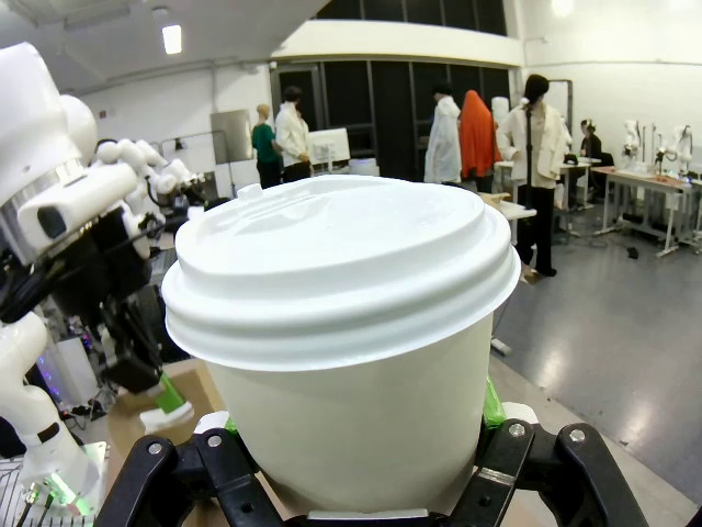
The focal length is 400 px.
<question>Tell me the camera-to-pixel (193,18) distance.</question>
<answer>Around 3.07 meters.</answer>
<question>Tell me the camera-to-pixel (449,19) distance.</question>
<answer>Around 5.98 meters.</answer>
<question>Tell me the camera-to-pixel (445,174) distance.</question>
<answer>Around 3.61 meters.</answer>
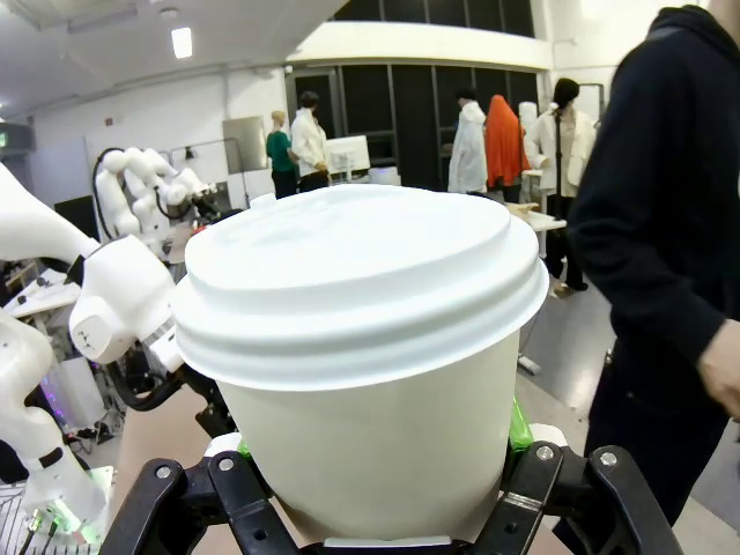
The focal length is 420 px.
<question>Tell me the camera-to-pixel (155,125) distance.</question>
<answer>Around 5.31 meters.</answer>
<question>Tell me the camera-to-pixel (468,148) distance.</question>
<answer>Around 3.53 meters.</answer>
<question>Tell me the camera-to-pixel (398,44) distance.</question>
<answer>Around 5.81 meters.</answer>
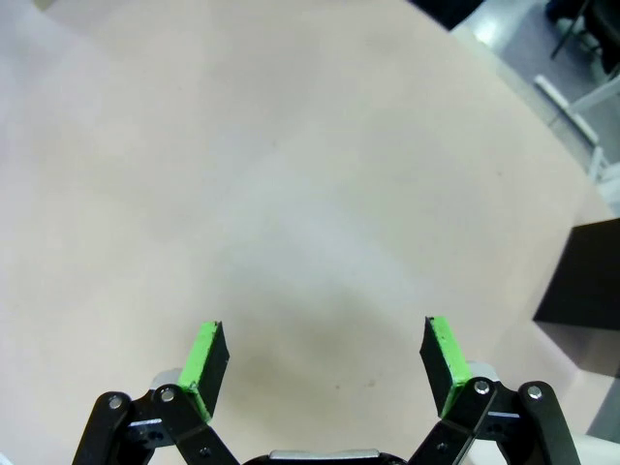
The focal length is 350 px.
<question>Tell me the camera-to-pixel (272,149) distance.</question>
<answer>Around 0.26 meters.</answer>
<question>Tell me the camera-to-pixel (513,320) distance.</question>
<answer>Around 0.28 meters.</answer>
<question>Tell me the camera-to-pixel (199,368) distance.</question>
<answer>Around 0.10 meters.</answer>
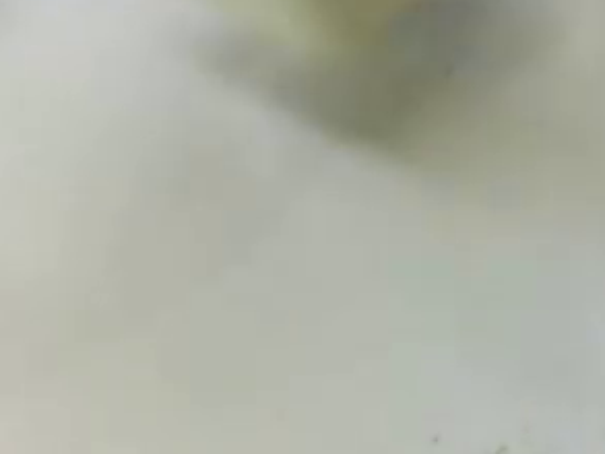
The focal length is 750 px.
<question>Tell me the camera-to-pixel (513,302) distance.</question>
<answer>Around 0.29 meters.</answer>
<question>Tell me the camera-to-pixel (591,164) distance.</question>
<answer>Around 0.31 meters.</answer>
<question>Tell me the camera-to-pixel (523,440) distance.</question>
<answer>Around 0.26 meters.</answer>
